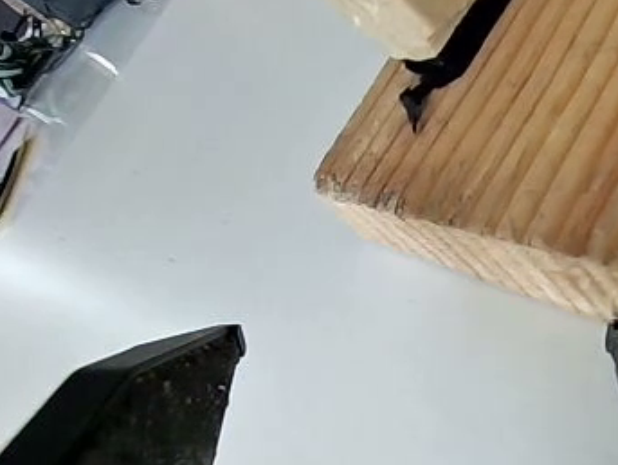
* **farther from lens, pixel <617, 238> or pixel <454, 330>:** pixel <454, 330>
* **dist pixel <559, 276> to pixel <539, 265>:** 0.4 cm
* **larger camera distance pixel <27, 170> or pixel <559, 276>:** pixel <27, 170>
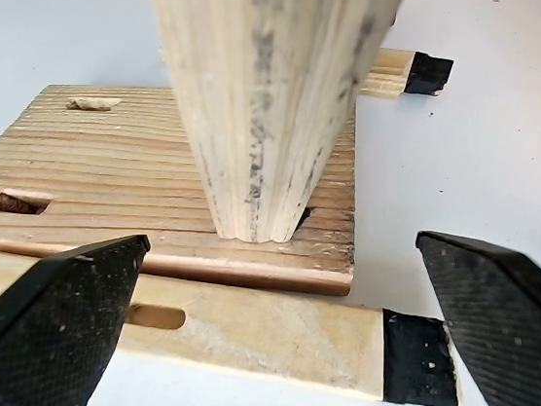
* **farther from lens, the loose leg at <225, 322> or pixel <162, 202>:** pixel <162, 202>
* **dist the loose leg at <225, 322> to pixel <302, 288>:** 3.8 cm
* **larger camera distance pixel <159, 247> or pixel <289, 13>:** pixel <159, 247>
